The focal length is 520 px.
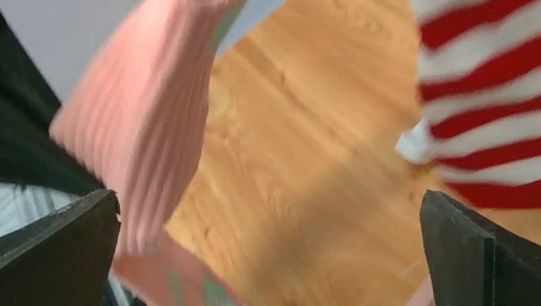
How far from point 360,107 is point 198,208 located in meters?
0.20

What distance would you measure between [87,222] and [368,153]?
1.296ft

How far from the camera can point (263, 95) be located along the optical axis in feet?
1.99

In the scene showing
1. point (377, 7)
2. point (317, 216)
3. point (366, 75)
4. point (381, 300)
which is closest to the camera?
point (381, 300)

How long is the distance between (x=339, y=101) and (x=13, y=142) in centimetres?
39.0

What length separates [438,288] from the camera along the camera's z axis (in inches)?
5.21

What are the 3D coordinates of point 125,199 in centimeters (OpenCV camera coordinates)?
(-5.6, 1.8, 20.5)

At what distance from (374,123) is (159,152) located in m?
0.35

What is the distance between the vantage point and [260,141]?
56.9 centimetres

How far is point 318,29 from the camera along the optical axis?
2.059 ft

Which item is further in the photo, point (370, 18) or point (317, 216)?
point (370, 18)

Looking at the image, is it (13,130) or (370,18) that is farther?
(370,18)

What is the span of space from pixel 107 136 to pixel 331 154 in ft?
1.12

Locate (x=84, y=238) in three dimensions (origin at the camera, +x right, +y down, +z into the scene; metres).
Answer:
(-0.044, 0.020, 0.127)

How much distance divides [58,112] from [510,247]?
0.18 m

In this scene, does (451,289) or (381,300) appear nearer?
(451,289)

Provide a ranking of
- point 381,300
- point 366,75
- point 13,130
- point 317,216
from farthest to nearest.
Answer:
1. point 366,75
2. point 317,216
3. point 381,300
4. point 13,130

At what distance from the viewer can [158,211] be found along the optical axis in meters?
0.21

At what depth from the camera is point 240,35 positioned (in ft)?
2.28

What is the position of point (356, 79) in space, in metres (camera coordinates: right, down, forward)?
(0.093, -0.079, 0.557)

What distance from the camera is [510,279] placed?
8.9cm

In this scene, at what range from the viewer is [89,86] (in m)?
0.20

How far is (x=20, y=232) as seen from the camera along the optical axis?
0.11m
